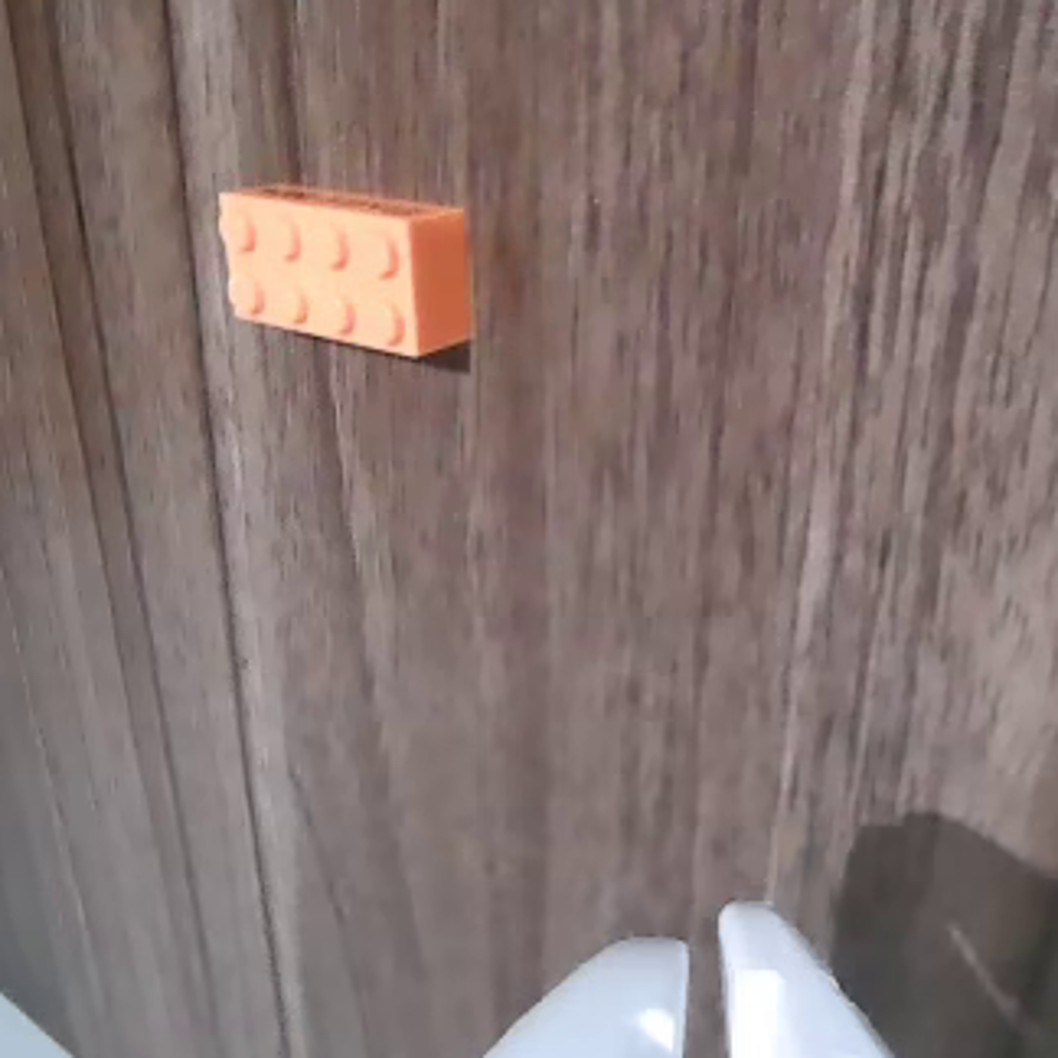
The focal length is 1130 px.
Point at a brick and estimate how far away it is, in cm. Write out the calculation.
Position in the image: (344, 275)
Edges: (336, 342), (355, 196)
Span in pixels = √((355 − 336)² + (342 − 196)²) = 147 px
Physical span ≈ 1.8 cm
Depth = focal length × physical span / span in pixels = 1130 × 1.8 / 147 = 13.8 cm
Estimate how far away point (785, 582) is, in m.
0.13
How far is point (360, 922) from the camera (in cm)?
21.2
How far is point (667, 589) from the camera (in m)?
0.14
